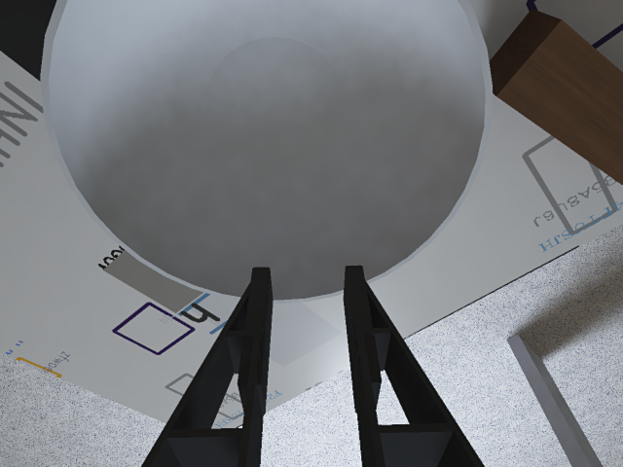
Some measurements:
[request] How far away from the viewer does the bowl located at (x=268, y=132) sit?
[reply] The bowl located at (x=268, y=132) sits 0.23 m from the camera.
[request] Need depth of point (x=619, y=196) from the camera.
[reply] The distance from the camera to point (x=619, y=196) comes out to 0.28 m.
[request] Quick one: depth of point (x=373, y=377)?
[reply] From the lens, point (x=373, y=377) is about 0.09 m away.
